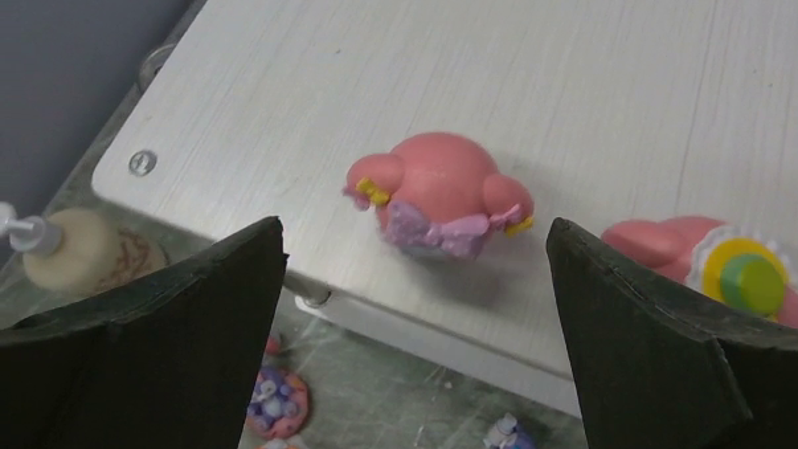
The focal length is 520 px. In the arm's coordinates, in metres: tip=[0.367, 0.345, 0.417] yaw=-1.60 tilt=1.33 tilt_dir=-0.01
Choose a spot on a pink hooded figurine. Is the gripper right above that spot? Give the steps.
Pink hooded figurine: pixel (440, 195)
Spot straight below the gripper: (414, 231)
Error right in the picture ≈ 0.008 m
Error up in the picture ≈ 0.010 m
Picture right, in the arm's axes = (cos(yaw), sin(yaw)) = (cos(-1.60), sin(-1.60)) = (-0.029, -1.000)
Picture up, in the arm's axes = (-sin(yaw), cos(yaw)) = (1.000, -0.029)
Move = error right * picture right + error up * picture up = 0.008 * (-0.029, -1.000) + 0.010 * (1.000, -0.029) = (0.010, -0.008) m
Target = tip + move = (0.367, 0.345) + (0.010, -0.008) = (0.377, 0.337) m
Distance to move = sqrt(0.010^2 + (-0.008)^2) = 0.013 m
Lined up (within 0.02 m)? 0.013 < 0.02, so yes
